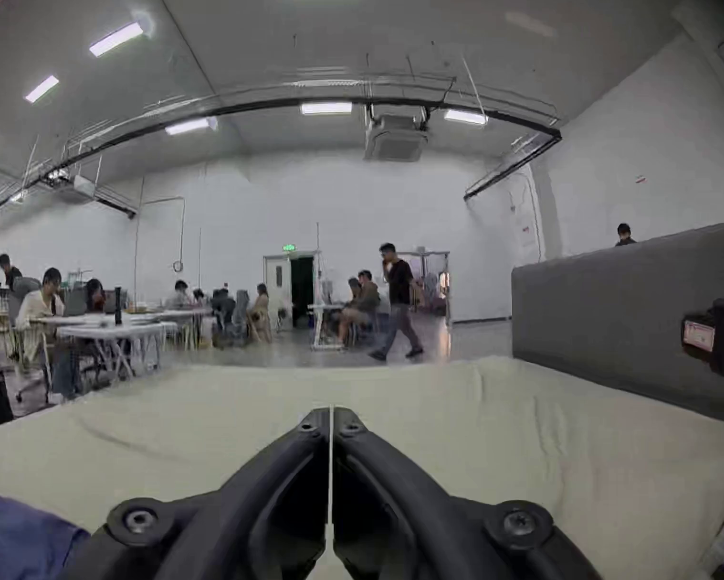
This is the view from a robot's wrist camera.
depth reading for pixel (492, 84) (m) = 4.4
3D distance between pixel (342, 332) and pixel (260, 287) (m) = 2.5
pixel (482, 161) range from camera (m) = 7.8
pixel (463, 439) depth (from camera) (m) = 0.6
